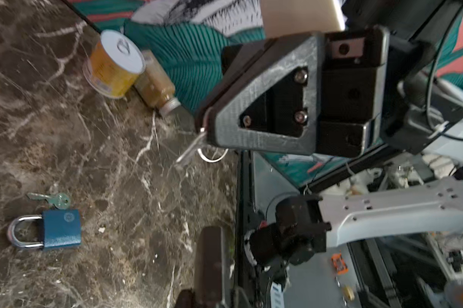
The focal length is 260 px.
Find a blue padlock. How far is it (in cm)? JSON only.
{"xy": [62, 222], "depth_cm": 26.6}
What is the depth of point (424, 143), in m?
0.221
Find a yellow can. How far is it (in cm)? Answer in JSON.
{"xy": [115, 63], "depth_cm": 37.5}
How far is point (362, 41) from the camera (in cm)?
14.1
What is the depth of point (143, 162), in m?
0.404
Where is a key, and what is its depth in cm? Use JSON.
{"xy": [59, 199], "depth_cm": 28.7}
